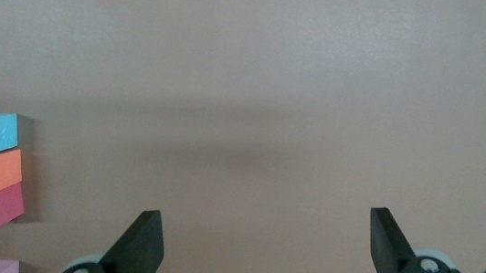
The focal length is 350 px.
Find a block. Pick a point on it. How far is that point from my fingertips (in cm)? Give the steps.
Where the fingertips would meet: at (267, 213), depth ≈ 16.4 cm
Block: at (7, 140), depth ≈ 61.3 cm
Ahead = object depth - fingertip depth = 61.3 - 16.4 = 44.9 cm
Right of the fingertips ≈ -48.5 cm
Down from the fingertips ≈ 3.8 cm
Straight-line distance = √(ahead² + right² + down²) = √(44.9² + (-48.5)² + 3.8²) = 66.2 cm
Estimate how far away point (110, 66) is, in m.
0.622
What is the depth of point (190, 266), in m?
0.641
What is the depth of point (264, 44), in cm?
61.6
